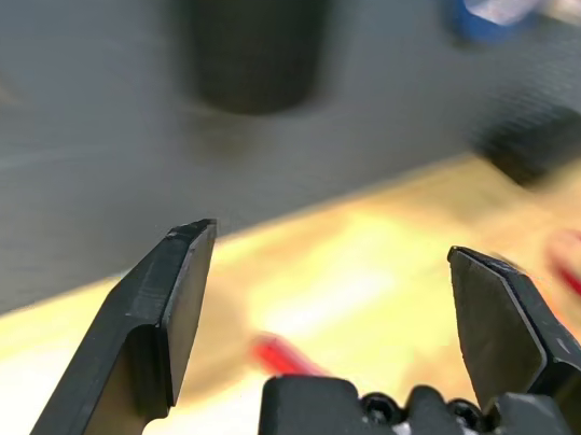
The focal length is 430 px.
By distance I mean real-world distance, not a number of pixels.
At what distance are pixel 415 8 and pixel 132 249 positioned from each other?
27.4 cm

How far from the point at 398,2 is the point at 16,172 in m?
0.266

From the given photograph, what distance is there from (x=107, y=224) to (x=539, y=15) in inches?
16.97

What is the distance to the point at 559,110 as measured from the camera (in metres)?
0.581

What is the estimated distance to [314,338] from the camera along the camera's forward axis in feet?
1.057

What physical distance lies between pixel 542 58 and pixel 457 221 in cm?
21.1

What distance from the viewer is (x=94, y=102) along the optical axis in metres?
0.232

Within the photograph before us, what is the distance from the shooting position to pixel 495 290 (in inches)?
3.72

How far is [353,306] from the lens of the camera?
34.8 centimetres

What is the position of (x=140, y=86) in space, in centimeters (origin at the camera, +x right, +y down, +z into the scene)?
(-8.3, -7.3, 24.0)

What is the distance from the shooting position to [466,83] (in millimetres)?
410

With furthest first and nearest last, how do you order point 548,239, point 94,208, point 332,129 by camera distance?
point 548,239
point 332,129
point 94,208

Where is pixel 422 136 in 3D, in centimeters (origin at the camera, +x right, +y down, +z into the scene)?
(13.3, -8.2, 42.8)

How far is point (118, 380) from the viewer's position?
7.2cm

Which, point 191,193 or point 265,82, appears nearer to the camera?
point 265,82

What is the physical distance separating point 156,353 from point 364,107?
308 mm

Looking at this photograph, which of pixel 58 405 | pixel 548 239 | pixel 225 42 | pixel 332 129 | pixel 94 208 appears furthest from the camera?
pixel 548 239

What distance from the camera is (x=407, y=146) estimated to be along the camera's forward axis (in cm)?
42.7

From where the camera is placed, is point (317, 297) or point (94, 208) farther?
point (317, 297)

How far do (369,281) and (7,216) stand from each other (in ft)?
0.872

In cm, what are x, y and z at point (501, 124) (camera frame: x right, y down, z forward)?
(25.8, -11.4, 51.0)

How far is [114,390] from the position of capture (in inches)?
2.76

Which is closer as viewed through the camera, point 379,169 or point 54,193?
point 54,193
